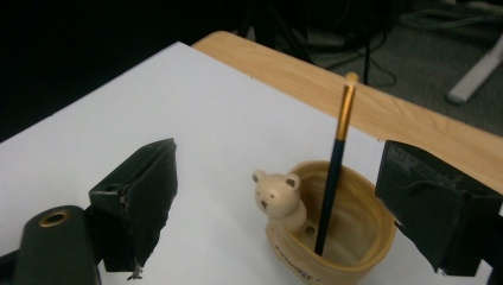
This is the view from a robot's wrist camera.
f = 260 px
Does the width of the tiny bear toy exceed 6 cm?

no

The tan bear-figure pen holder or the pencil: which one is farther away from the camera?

the tan bear-figure pen holder

